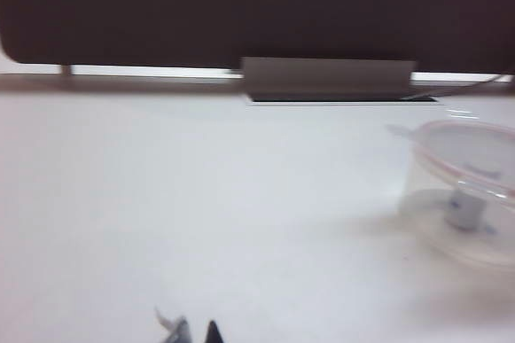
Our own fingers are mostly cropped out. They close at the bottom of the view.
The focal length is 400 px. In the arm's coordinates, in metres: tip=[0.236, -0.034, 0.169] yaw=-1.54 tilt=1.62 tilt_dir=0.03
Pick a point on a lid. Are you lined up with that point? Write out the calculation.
Lid: at (471, 155)
Going straight down, the gripper lands: below the image
Error right in the image: about 0.263 m
Error up in the image: about 0.335 m
Image right, in the arm's axes = (cos(yaw), sin(yaw)) = (cos(-1.54), sin(-1.54)) = (0.031, -1.000)
Image up, in the arm's axes = (-sin(yaw), cos(yaw)) = (1.000, 0.031)
Move = error right * image right + error up * image up = 0.263 * (0.031, -1.000) + 0.335 * (1.000, 0.031) = (0.343, -0.253) m
Goal = tip + move = (0.236, -0.034) + (0.343, -0.253) = (0.579, -0.287) m
Length of the move = sqrt(0.343^2 + (-0.253)^2) = 0.426 m
Lined up (within 0.02 m)? 0.426 >= 0.02, so no
